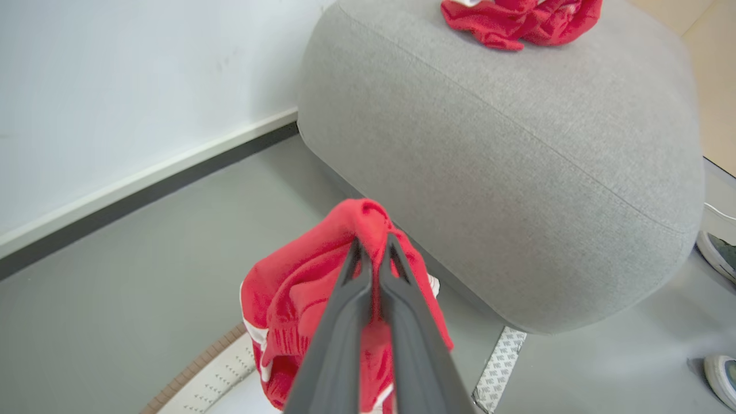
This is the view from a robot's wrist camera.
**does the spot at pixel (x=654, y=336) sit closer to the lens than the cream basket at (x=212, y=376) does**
No.

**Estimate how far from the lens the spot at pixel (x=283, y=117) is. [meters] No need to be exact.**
Around 0.60 meters.

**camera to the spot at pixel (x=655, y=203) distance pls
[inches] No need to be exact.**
Around 11 inches.

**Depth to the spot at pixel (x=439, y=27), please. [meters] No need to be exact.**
Around 0.35 meters.

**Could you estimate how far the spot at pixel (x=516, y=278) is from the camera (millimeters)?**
Around 343 millimeters.

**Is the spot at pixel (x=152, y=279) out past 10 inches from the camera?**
Yes.

